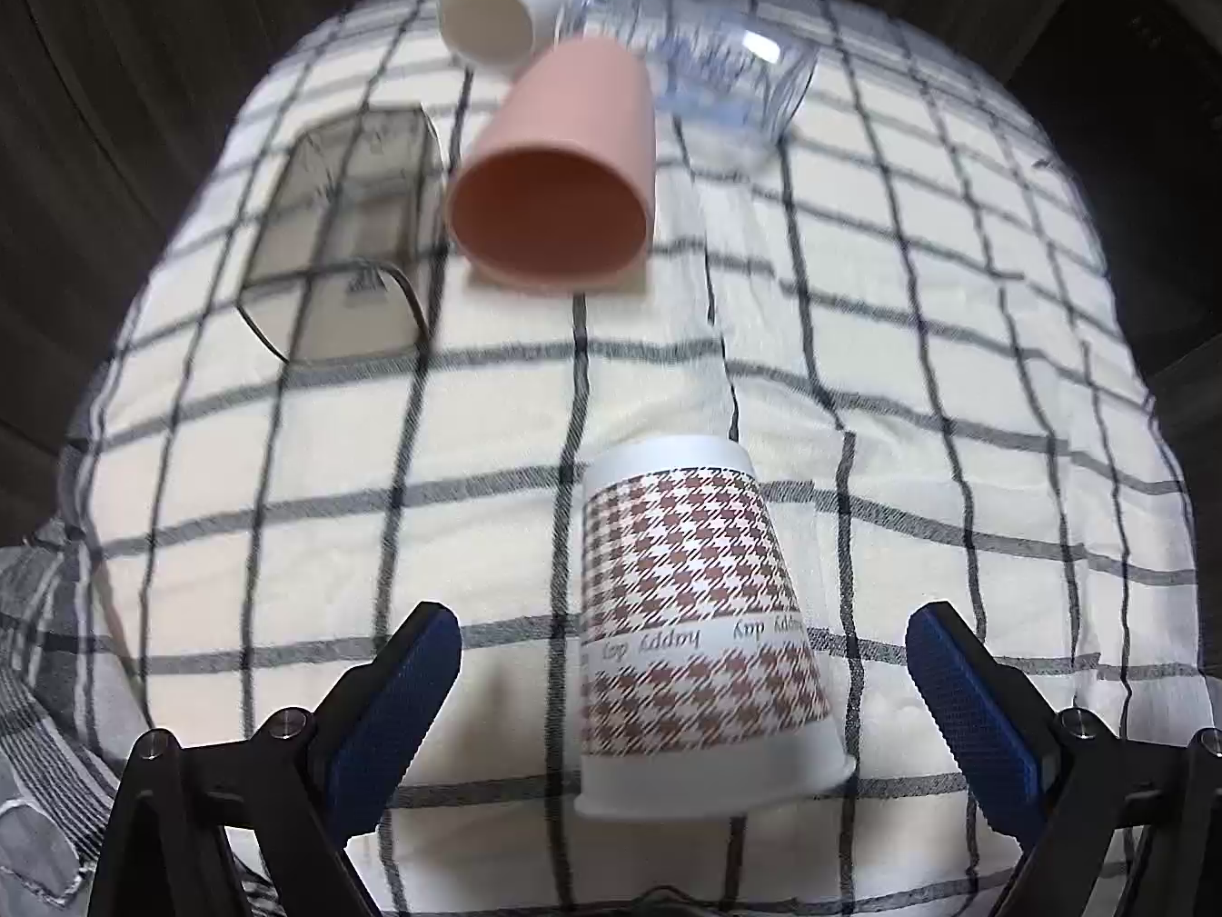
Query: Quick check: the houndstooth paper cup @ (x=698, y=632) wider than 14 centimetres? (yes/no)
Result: No.
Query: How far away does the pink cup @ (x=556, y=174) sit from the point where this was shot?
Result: ~19.5 centimetres.
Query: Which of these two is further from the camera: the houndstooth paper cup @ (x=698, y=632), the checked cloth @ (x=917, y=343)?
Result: The checked cloth.
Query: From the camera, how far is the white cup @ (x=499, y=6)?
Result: ~20.9 centimetres.
